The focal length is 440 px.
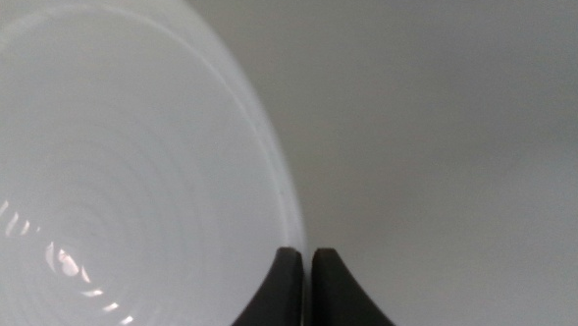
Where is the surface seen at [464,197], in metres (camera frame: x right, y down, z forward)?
(0.064, 0.013, 0.164)

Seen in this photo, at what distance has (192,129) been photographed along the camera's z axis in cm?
14.1

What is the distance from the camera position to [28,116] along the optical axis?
0.149 metres

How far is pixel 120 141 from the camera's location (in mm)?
144

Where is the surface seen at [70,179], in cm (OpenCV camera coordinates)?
(-7.4, 0.5, 15.0)

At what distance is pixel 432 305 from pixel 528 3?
11.4 cm

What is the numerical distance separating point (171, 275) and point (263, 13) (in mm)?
103

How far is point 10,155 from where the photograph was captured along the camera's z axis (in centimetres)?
15.3

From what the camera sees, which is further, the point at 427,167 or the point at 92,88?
the point at 427,167

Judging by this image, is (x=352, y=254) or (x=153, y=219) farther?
(x=352, y=254)

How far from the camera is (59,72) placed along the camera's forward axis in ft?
0.478

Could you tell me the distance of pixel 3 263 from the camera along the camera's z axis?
160 mm

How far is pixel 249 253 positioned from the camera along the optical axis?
0.473ft

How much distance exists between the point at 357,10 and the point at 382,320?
0.395 ft

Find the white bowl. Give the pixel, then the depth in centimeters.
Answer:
[115,182], 14.7 centimeters

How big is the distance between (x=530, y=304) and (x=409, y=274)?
0.043 metres

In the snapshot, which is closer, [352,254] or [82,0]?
[82,0]

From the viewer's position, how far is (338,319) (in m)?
0.081
